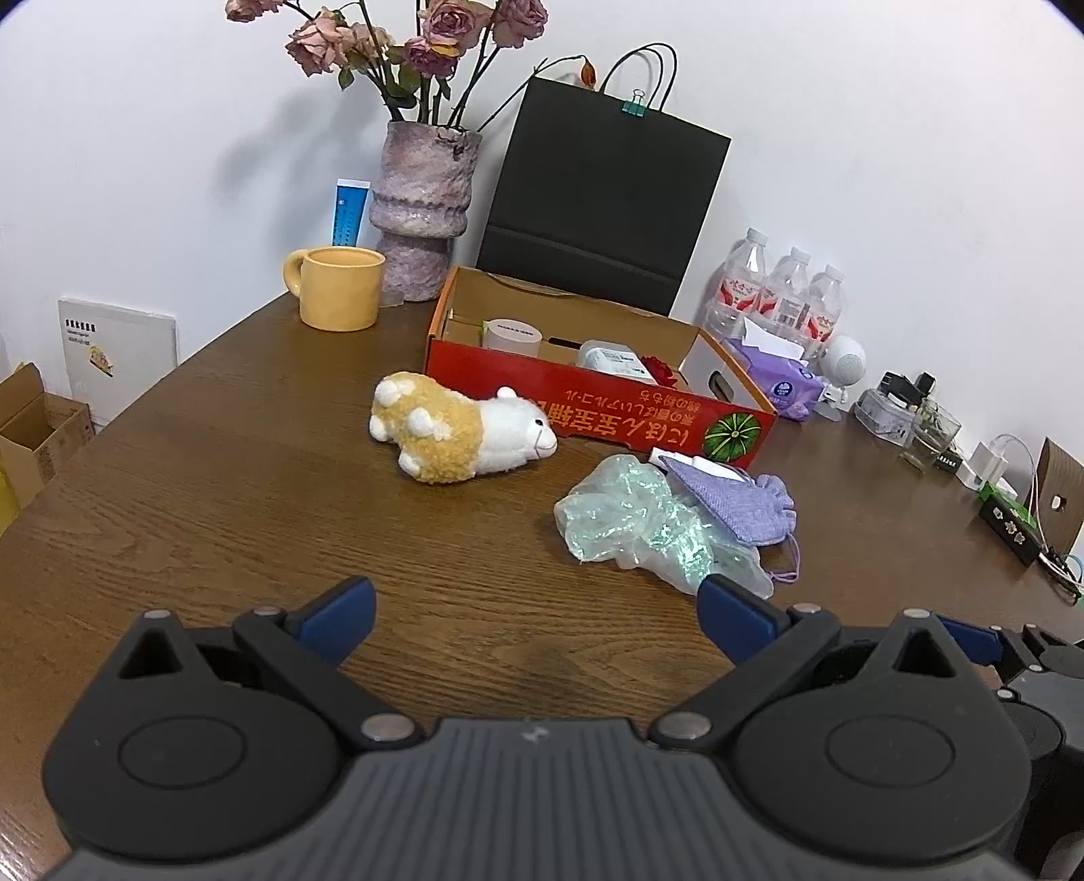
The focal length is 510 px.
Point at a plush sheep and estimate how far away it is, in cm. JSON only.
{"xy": [449, 438], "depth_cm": 32.1}
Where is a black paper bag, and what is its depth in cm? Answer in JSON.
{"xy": [603, 194], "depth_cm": 54.3}
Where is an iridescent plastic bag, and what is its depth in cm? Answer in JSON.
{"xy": [622, 515], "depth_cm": 30.7}
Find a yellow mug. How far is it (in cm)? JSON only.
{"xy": [337, 282], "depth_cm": 48.3}
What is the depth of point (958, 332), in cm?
69.1
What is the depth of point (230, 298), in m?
0.751
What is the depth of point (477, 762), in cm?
5.2
